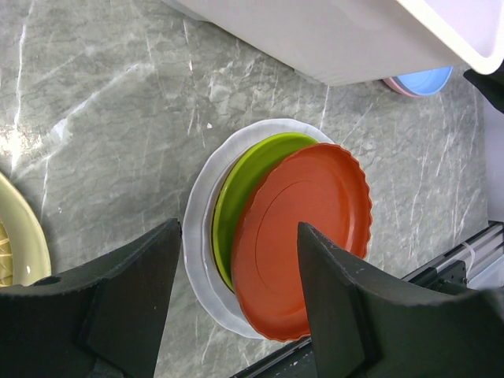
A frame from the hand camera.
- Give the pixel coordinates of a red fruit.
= not in the image
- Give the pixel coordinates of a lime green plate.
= (x=240, y=177)
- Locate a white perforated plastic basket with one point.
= no white perforated plastic basket in view
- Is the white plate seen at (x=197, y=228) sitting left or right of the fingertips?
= left
